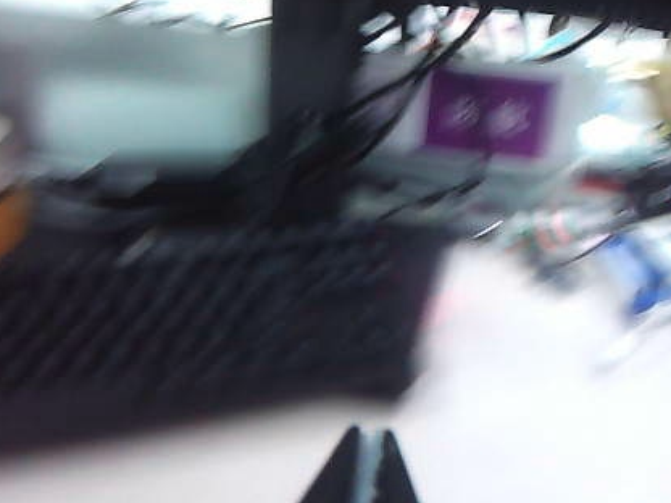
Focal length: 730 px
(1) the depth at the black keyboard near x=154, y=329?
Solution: Approximately 460 millimeters.
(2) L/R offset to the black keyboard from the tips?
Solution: 173 millimeters left.
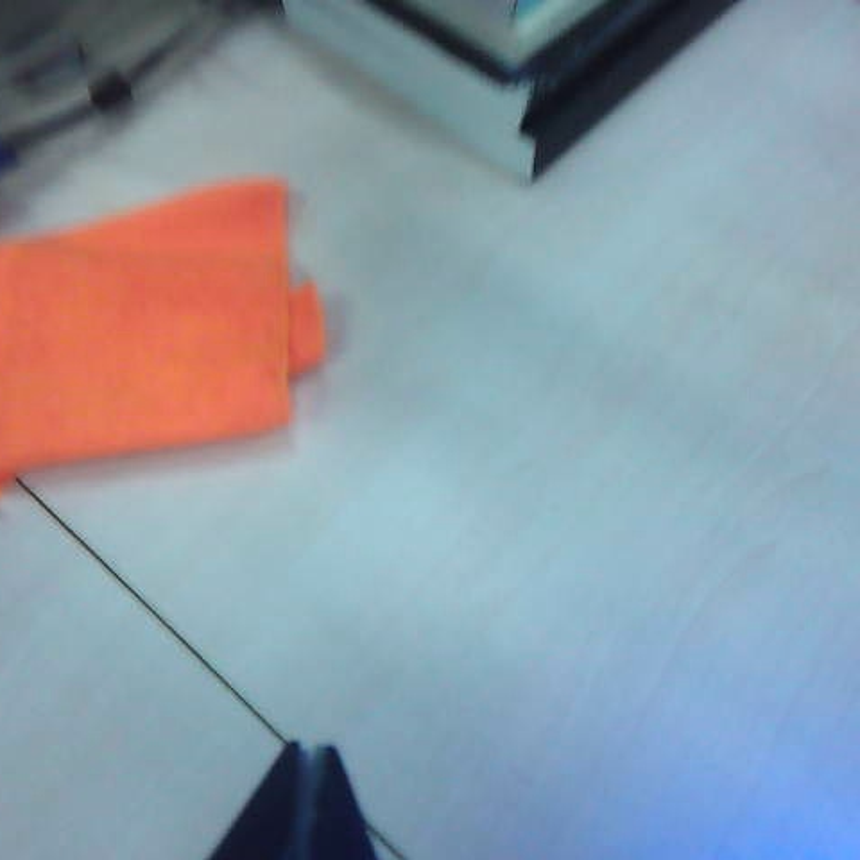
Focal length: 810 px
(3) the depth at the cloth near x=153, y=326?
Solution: Approximately 413 millimeters.
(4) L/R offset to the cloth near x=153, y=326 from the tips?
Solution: 114 millimeters left.
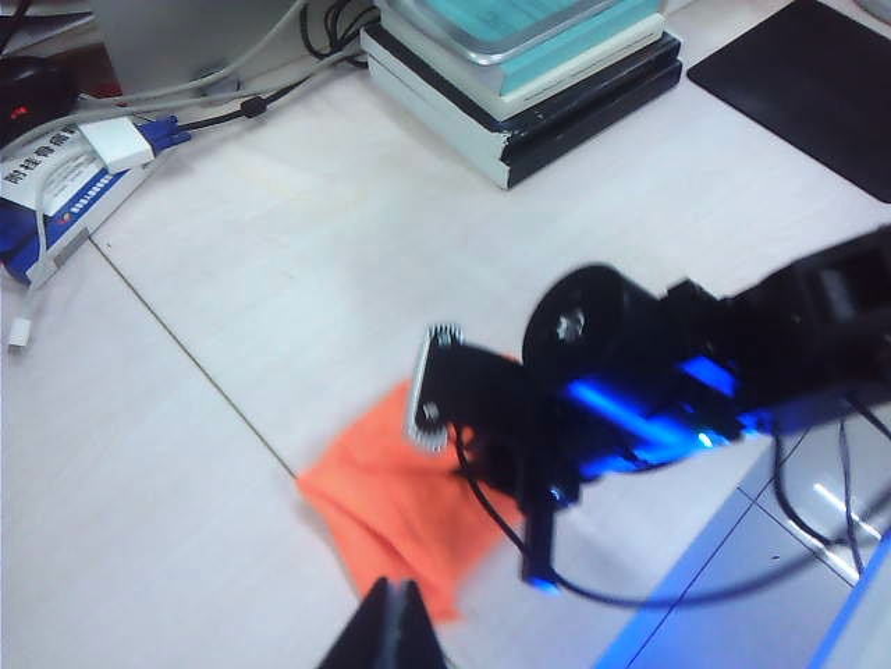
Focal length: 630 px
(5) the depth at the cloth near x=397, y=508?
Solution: Approximately 429 millimeters.
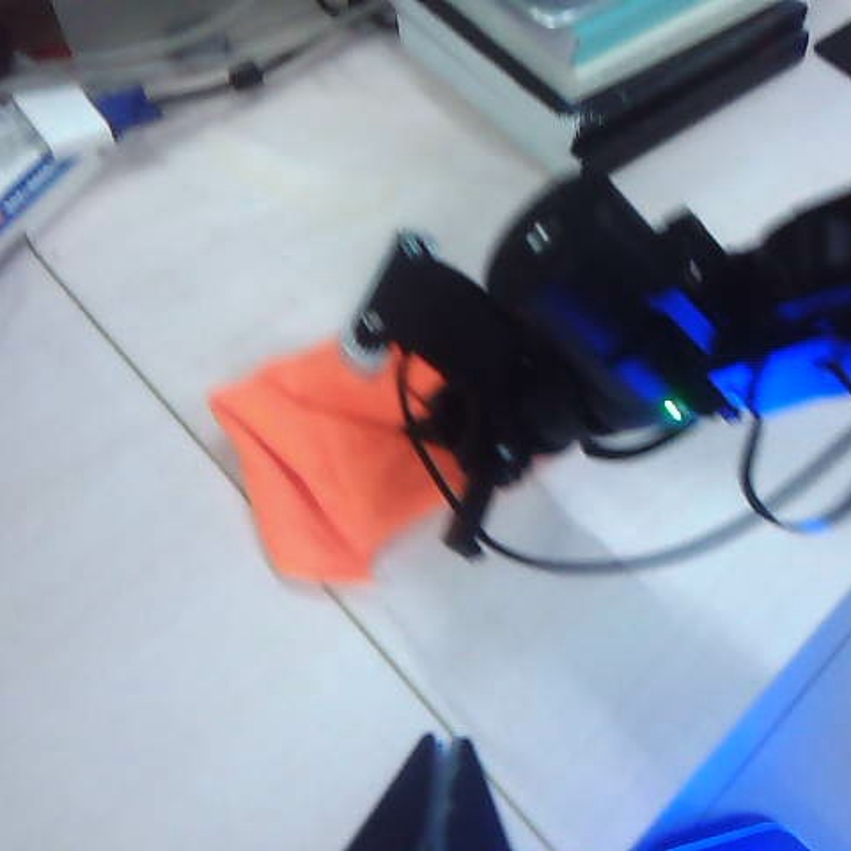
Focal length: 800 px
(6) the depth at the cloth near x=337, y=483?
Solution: Approximately 443 millimeters.
